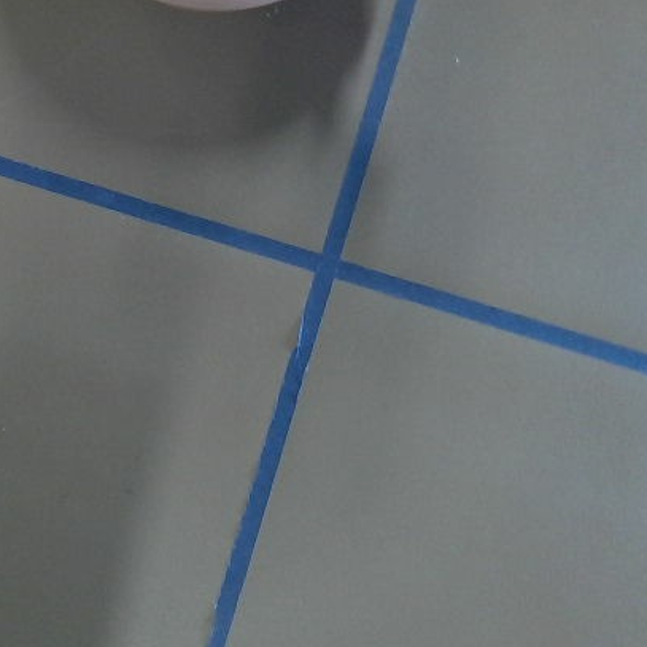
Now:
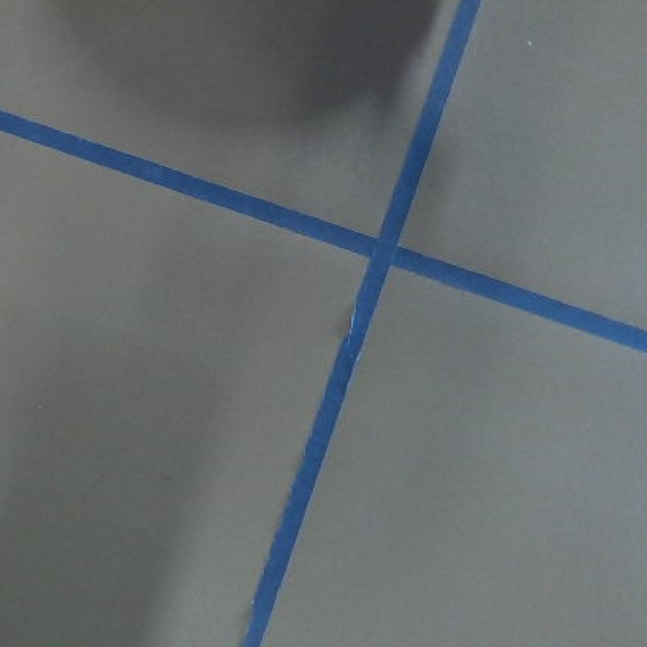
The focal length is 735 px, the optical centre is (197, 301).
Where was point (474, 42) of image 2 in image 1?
[406, 61]
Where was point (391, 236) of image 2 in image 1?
[334, 250]
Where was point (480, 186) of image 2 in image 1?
[416, 200]
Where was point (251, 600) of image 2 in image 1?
[214, 603]
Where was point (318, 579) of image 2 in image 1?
[277, 580]
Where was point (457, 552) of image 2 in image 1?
[406, 548]
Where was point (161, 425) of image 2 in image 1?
[121, 441]
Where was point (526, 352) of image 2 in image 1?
[464, 355]
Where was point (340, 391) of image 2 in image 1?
[291, 401]
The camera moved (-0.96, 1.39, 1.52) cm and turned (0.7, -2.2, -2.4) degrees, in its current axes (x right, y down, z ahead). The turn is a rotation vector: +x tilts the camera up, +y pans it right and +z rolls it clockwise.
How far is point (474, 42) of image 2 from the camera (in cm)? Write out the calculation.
Same point in image 1: (406, 61)
Lens distortion: small
Without the rotation = (406, 61) rotated by (-0.7, 2.2, 2.4) degrees = (446, 78)
Shift in y = 78 - 42 = 36 px
Pixels from centre = 78 - 301 = -223 px
Depth = (focal length * move down - pixels from centre * move ahead) / shift = (735 * 1.39 - (-223) * 1.52) / 36 = (1021.65 - (-338.96)) / 36 = 1360.61 / 36 = 37.8 cm
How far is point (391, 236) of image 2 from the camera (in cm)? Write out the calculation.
Same point in image 1: (334, 250)
Lens distortion: small
Without the rotation = (334, 250) rotated by (-0.7, 2.2, 2.4) degrees = (365, 265)
Shift in y = 265 - 236 = 29 px
Pixels from centre = 265 - 301 = -36 px
Depth = (focal length * move down - pixels from centre * move ahead) / shift = (735 * 1.39 - (-36) * 1.52) / 29 = (1021.65 - (-54.72)) / 29 = 1076.37 / 29 = 37.1 cm
